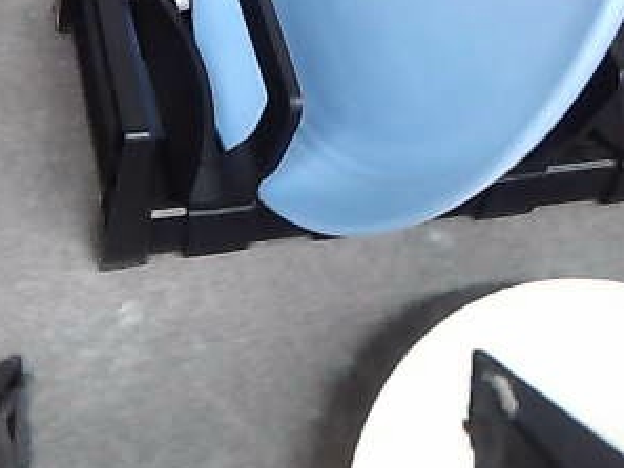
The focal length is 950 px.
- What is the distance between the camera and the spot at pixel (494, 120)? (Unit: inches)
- Approximately 10.7 in.
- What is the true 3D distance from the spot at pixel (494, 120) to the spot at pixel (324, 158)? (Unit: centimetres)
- Around 8.0 cm.
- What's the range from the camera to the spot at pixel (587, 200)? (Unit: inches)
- About 15.8 in.
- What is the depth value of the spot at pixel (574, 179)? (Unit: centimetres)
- I'd estimate 38.3 cm.
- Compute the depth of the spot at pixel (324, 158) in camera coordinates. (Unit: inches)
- About 13.2 in from the camera.
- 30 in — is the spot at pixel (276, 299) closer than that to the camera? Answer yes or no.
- yes
